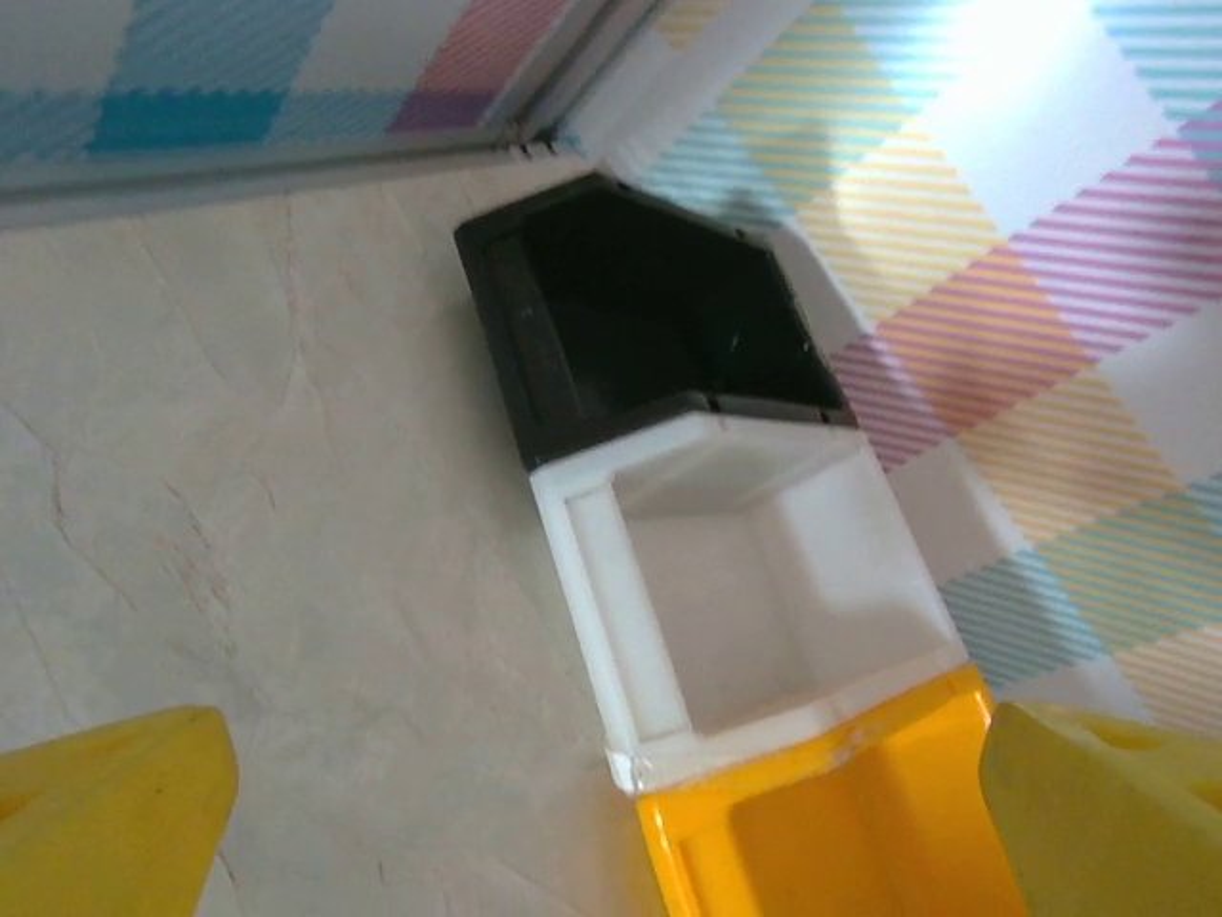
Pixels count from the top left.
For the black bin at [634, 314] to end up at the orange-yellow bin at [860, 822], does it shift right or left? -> right
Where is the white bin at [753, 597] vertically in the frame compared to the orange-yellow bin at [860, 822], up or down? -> up
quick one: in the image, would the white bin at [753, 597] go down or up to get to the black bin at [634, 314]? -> up
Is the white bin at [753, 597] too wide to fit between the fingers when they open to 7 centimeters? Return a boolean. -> true
